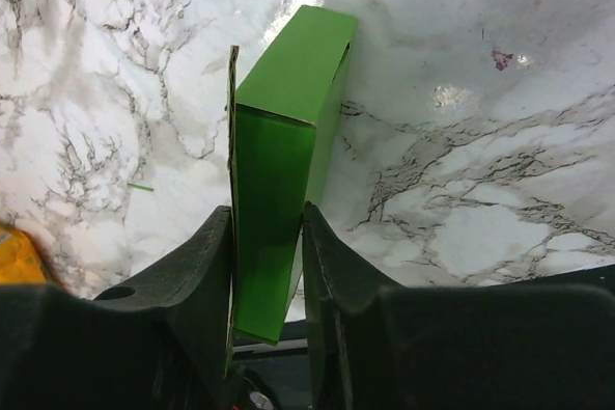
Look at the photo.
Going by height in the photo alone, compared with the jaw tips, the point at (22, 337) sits lower.
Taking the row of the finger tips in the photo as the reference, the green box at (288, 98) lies above it.
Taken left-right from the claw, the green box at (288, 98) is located 0.7 cm right.
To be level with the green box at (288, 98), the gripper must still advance 1.1 cm.
